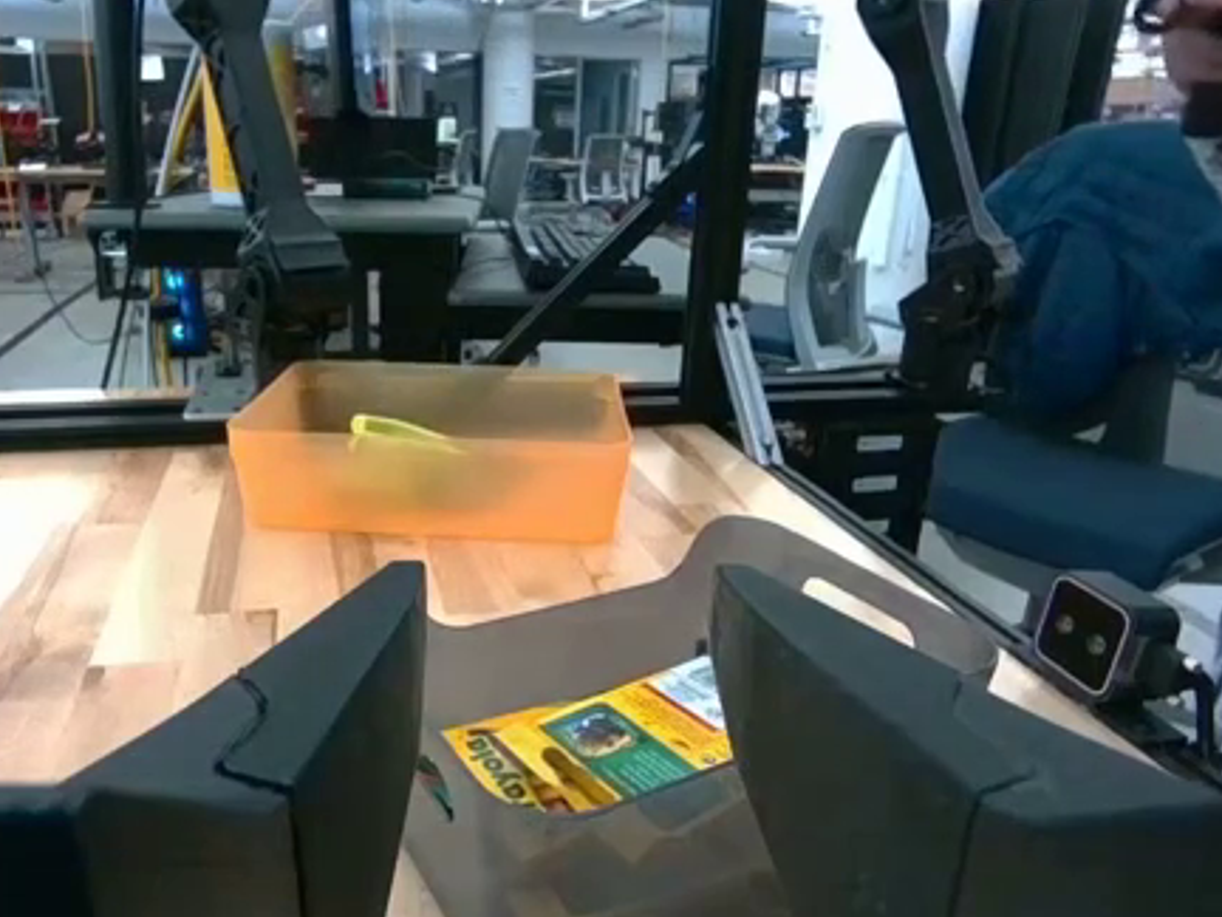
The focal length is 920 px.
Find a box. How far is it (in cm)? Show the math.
Position in the image: (394, 448)
Endpoints: (229, 441), (625, 459)
Apparent span = sqrt((625 - 229)^2 + (459 - 441)^2) = 396 px
Real span ≈ 24.2 cm
Distance from the camera = focal length * real span / apparent span = 920 * 24.2 / 396 = 56.2 cm
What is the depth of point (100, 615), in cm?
48.1
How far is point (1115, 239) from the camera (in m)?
1.443
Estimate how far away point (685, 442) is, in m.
0.759
